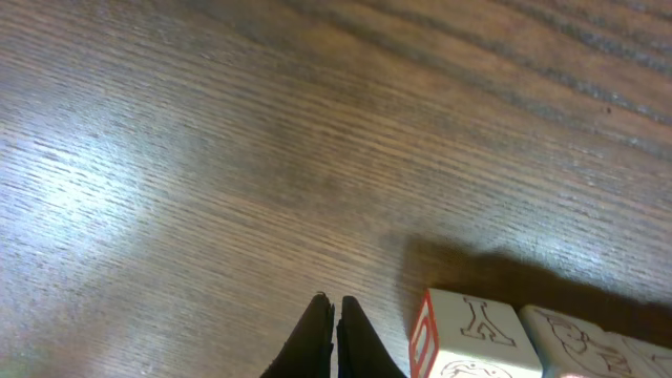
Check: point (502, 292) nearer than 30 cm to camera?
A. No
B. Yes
B. Yes

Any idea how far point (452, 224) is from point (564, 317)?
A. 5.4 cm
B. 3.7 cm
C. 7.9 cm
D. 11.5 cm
A. 5.4 cm

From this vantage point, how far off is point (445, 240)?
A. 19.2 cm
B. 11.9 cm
B. 11.9 cm

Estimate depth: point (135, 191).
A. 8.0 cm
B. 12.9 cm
B. 12.9 cm

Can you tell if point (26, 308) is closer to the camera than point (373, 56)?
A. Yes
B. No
B. No

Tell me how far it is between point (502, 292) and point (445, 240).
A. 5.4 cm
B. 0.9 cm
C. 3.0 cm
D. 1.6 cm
C. 3.0 cm

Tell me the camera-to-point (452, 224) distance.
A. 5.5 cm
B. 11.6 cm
B. 11.6 cm

